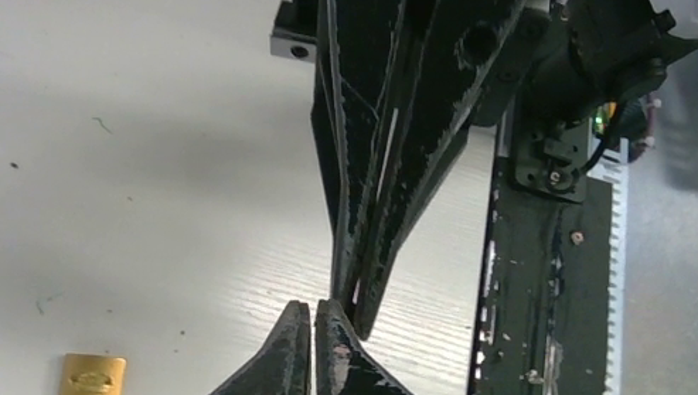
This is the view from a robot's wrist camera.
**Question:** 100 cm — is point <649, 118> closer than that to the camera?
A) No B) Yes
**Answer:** B

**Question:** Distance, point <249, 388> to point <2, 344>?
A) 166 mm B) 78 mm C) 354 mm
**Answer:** C

